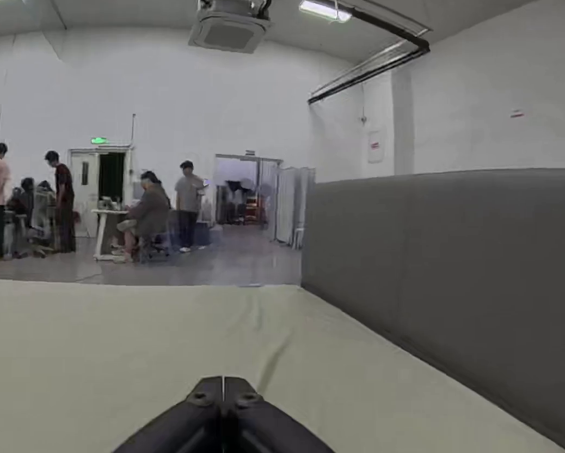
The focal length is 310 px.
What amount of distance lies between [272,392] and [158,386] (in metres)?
0.25

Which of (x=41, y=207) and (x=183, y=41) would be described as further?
(x=183, y=41)

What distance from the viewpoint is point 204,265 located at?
14.447 feet

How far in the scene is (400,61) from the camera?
5075 mm

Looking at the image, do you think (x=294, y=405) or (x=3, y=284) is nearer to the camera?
(x=294, y=405)

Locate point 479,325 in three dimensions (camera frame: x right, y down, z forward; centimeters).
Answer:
(46.7, 21.4, 61.1)

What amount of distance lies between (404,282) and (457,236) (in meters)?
0.23

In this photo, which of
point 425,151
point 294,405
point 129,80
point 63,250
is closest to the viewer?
point 294,405

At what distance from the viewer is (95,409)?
43.0cm

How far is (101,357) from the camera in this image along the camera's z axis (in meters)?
0.62

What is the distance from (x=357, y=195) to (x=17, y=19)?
27.477 feet

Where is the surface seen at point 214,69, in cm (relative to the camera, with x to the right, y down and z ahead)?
(-154.9, -392.9, 697.2)

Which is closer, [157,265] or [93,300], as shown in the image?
[93,300]

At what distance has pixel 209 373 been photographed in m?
0.65

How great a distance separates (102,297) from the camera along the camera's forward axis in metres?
1.07

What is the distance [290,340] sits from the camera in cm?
87.9

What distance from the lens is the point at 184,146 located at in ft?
22.62

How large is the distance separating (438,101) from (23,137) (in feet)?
33.00

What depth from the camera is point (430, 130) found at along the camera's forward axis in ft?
23.80

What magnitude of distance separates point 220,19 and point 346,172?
592.9cm

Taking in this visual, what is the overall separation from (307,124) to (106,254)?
19.870 feet

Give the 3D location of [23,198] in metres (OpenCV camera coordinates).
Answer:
(-3.736, -0.484, 3.423)

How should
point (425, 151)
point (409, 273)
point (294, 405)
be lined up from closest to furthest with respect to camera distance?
point (294, 405), point (409, 273), point (425, 151)
